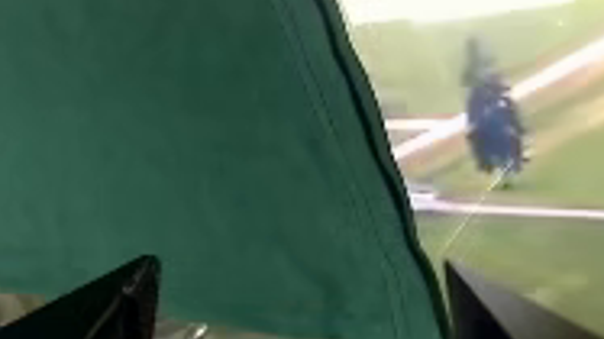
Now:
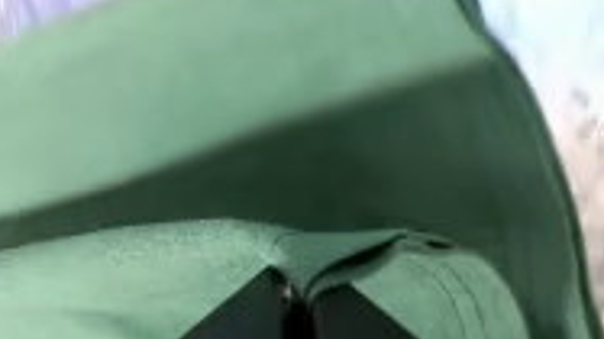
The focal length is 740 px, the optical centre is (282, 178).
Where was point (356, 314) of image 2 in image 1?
on the gripper
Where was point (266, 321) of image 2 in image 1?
on the gripper
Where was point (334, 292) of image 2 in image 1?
moved
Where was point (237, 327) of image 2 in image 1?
on the gripper
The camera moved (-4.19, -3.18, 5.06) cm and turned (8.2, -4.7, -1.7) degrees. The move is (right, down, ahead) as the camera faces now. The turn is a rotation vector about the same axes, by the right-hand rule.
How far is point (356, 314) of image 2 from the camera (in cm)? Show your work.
Same point in image 1: it moves with the camera, so can't triangulate
Estimated depth ≈ 16.2 cm
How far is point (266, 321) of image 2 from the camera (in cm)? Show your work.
Same point in image 1: it moves with the camera, so can't triangulate
Estimated depth ≈ 15.1 cm
